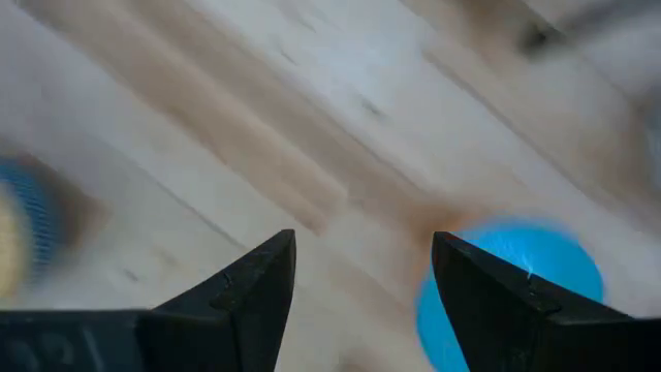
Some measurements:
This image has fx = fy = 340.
The real-world distance between the spot at (563,100) and the spot at (195,260) is approximately 30.1 cm.
The spot at (571,178) has a depth from the camera of 25.0 cm.
In this image, the depth of the spot at (59,142) is roughly 25.2 cm.
Looking through the camera, the spot at (500,24) is about 23.5 cm away.
The distance from the spot at (100,228) to the spot at (357,169) is 20.5 cm.
